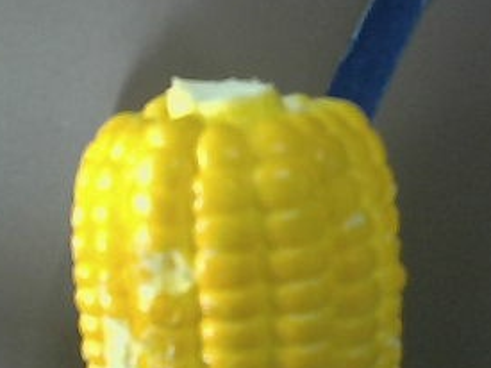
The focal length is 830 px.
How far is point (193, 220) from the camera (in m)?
0.11
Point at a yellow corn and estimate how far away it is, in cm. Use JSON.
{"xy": [240, 277], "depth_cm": 10.7}
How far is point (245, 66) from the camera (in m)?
0.16
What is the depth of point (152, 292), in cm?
10.9
